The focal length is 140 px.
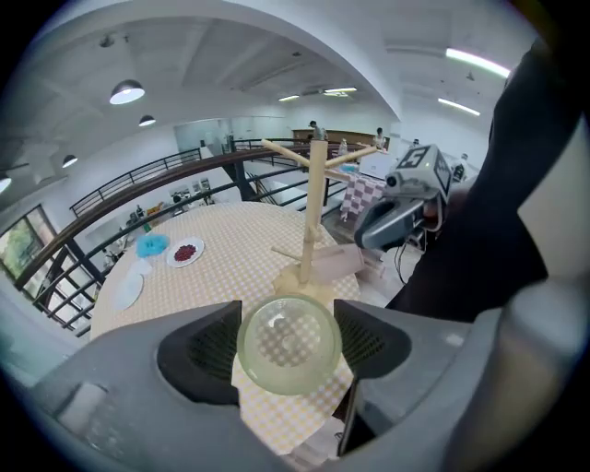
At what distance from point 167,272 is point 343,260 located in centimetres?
55.5

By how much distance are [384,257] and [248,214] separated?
1.601 meters

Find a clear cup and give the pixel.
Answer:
(288, 342)

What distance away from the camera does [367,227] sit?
17.2 cm

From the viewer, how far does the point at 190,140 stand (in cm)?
440.5

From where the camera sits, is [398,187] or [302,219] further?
[302,219]

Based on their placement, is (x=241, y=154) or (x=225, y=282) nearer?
(x=225, y=282)

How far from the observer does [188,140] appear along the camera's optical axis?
4.355 meters

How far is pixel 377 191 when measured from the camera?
3.555ft

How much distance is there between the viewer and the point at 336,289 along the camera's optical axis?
1.189 ft

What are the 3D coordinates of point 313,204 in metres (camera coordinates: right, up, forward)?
(0.034, 0.044, 0.205)

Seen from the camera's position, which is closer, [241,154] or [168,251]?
[168,251]

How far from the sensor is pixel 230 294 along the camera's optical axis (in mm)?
347

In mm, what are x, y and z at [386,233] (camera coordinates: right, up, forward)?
(120, 0, 155)

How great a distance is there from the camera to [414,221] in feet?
0.507

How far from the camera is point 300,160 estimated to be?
0.171 metres

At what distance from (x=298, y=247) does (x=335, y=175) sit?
1159mm

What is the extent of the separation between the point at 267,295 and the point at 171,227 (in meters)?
0.616
